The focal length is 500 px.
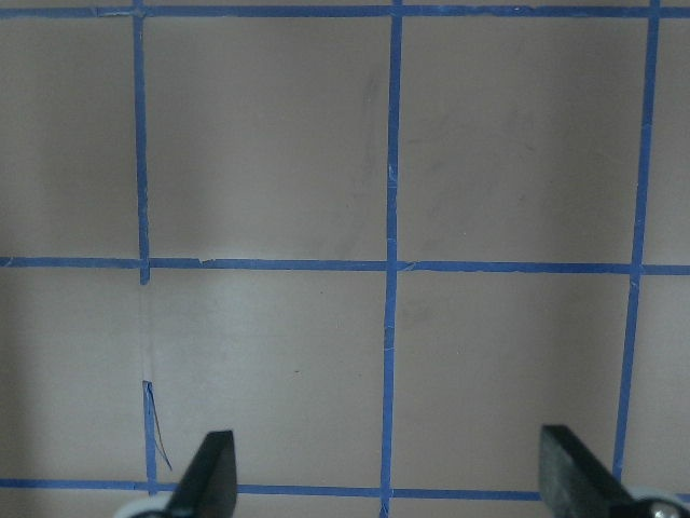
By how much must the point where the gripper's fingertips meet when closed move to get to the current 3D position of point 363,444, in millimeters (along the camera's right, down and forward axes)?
(2, 135, 357)

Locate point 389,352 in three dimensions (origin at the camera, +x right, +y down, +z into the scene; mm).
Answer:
(39, 98, 503)

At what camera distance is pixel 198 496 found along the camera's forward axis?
111 millimetres

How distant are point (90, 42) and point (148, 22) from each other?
0.060 metres

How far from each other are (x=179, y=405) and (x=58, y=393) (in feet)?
0.416

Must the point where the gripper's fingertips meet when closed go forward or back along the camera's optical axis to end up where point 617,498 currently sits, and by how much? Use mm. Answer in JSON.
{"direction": "back", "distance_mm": 50}

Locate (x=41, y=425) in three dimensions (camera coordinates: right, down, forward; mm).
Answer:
(-326, 179, 521)

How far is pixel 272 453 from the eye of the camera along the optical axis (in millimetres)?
520

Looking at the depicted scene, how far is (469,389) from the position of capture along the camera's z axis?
506 millimetres

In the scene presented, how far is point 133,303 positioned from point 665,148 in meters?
0.541

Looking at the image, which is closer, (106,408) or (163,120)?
(163,120)

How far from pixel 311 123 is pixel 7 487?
0.504m

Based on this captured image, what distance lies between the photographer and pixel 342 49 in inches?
18.34

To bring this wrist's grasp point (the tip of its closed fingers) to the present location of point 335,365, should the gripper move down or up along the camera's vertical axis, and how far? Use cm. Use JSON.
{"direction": "down", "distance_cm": 5.1}

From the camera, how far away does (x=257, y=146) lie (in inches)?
18.87

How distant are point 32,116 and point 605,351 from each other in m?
0.609

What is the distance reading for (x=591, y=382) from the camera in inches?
19.79

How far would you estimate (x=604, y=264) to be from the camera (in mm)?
487

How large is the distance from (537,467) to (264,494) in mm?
287

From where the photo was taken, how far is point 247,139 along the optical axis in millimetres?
479

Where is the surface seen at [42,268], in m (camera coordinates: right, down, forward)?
(-0.310, 0.013, 0.499)

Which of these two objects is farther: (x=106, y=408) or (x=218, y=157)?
(x=106, y=408)

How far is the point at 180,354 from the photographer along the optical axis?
19.99 inches

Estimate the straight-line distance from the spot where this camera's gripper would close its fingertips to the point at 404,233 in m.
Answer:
0.340
